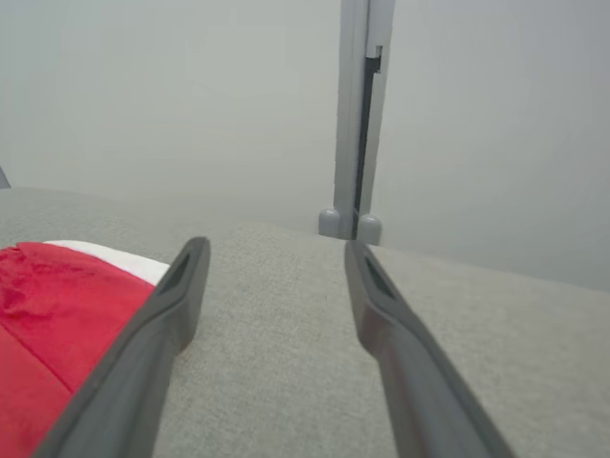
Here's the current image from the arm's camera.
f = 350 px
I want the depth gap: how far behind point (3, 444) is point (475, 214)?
Around 16.4 inches.

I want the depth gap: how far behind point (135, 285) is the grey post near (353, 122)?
Around 13.8 inches.

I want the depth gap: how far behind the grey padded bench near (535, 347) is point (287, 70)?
Around 11.9 inches.

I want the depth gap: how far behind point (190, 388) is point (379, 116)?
Around 13.3 inches.

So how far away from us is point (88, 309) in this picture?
Around 7.1 inches.

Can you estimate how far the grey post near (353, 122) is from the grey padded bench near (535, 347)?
Around 15.9 inches.

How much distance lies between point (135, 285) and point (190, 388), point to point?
Around 2.6 inches.

